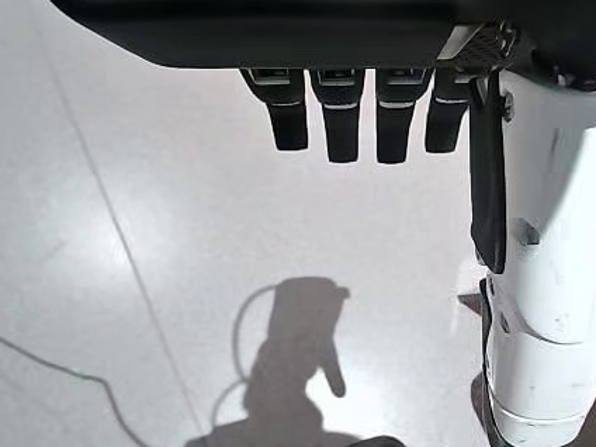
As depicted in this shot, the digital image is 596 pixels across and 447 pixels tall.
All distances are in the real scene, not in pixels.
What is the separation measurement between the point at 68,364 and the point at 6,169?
0.303m

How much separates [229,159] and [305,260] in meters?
0.203

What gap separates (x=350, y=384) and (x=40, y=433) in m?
0.383

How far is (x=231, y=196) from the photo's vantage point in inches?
28.19

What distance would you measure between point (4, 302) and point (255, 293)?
321 millimetres

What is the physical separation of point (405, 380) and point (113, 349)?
390mm

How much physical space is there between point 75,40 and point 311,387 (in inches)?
26.76

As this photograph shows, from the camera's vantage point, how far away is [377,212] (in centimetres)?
70.3

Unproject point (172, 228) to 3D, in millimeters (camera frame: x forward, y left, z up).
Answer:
(702, 180, -6)

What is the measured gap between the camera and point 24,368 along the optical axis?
2.127 feet

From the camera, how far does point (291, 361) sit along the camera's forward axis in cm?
64.1

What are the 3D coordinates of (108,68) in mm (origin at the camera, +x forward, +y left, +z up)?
(788, 308, 258)

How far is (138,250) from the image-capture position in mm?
693

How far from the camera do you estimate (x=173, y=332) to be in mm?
658

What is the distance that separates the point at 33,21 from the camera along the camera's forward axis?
2.684ft

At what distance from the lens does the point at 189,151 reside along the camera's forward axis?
2.429ft

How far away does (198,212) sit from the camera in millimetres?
709

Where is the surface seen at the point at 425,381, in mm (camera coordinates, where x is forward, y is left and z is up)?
(626, -176, -219)
